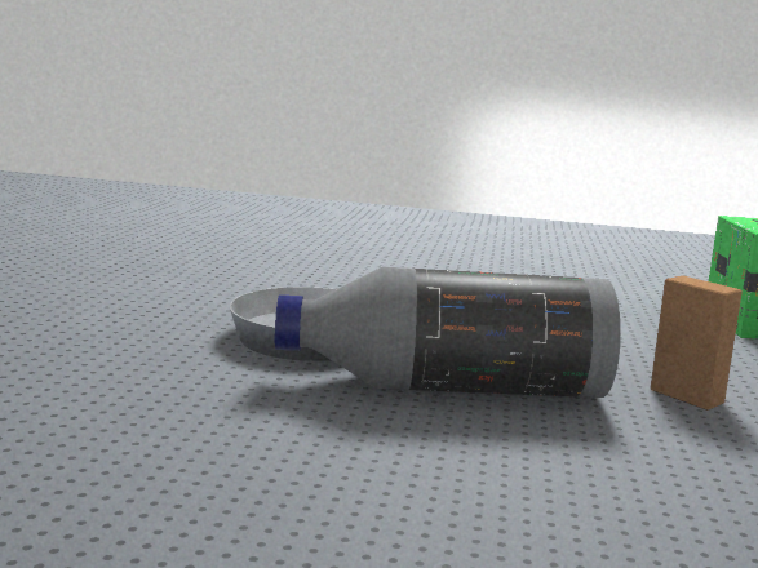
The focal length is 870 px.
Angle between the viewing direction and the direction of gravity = 76°
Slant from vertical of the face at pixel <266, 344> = 19°
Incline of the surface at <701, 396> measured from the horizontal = 90°
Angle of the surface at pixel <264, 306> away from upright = 20°
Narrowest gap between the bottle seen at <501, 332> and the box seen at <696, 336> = 4 cm
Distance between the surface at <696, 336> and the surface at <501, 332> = 12 cm
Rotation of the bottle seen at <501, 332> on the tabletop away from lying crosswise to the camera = 1°
